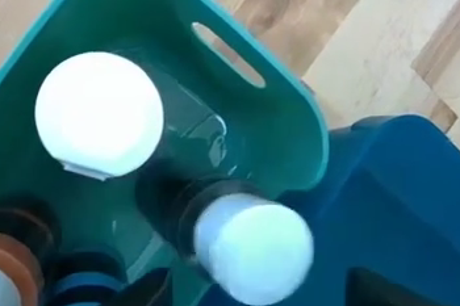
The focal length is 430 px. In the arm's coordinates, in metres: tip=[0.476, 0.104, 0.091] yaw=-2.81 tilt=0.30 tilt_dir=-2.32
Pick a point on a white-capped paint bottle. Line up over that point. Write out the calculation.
White-capped paint bottle: pixel (250, 247)
Going straight down, the gripper lands at: (189, 206)
Gap right in the image ≈ -0.005 m, ignoring height (the point only appears right of the landing spot because of the viewpoint)
Gap up in the image ≈ 0.011 m, ignoring height (the point only appears below the landing spot because of the viewpoint)
Image right, in the arm's axes = (cos(yaw), sin(yaw)) = (cos(-2.81), sin(-2.81)) = (-0.946, -0.326)
Image up, in the arm's axes = (-sin(yaw), cos(yaw)) = (0.326, -0.946)
Move = gap right · image right + gap up · image up = -0.005 · (-0.946, -0.326) + 0.011 · (0.326, -0.946) = (0.008, -0.009) m
New position = tip + move = (0.476, 0.104) + (0.008, -0.009) = (0.484, 0.095) m
Distance to move = √(0.008² + (-0.009)²) = 0.012 m
Lined up before the move (within 0.02 m)? 0.012 < 0.02, so yes
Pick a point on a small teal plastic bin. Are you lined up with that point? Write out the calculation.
Small teal plastic bin: pixel (267, 125)
Going straight down, the gripper lands at: (189, 206)
Gap right in the image ≈ 0.028 m
Gap up in the image ≈ 0.039 m
Image right, in the arm's axes = (cos(yaw), sin(yaw)) = (cos(-2.81), sin(-2.81)) = (-0.946, -0.326)
Image up, in the arm's axes = (-sin(yaw), cos(yaw)) = (0.326, -0.946)
Move = gap right · image right + gap up · image up = 0.028 · (-0.946, -0.326) + 0.039 · (0.326, -0.946) = (-0.014, -0.046) m
New position = tip + move = (0.476, 0.104) + (-0.014, -0.046) = (0.462, 0.058) m
Distance to move = √((-0.014)² + (-0.046)²) = 0.048 m
Lined up (within 0.02 m)? 0.048 ≥ 0.02, so no
